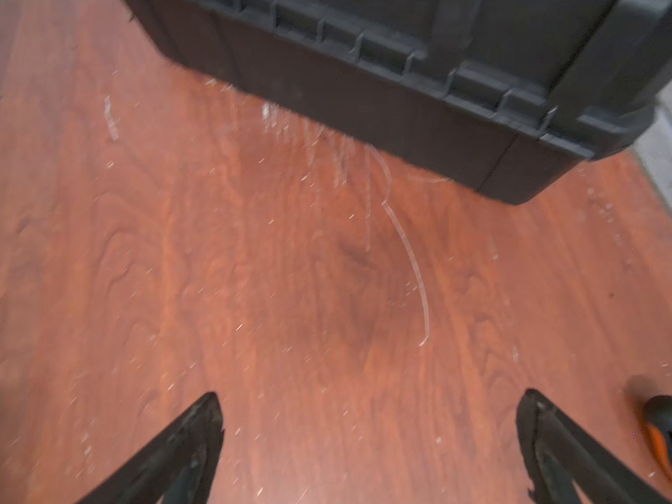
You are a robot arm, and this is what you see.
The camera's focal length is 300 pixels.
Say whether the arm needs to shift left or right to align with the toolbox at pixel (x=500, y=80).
right
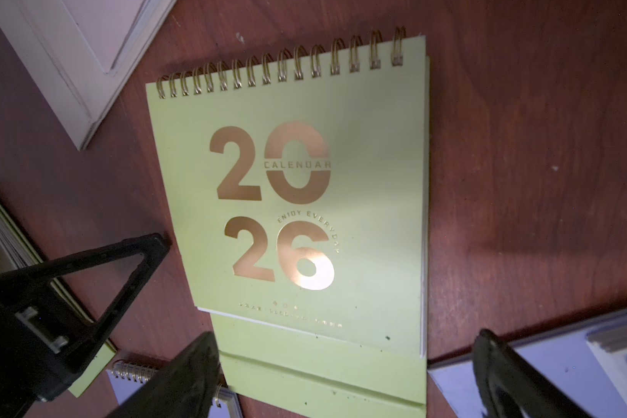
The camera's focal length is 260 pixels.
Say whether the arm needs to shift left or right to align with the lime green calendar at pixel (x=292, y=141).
left
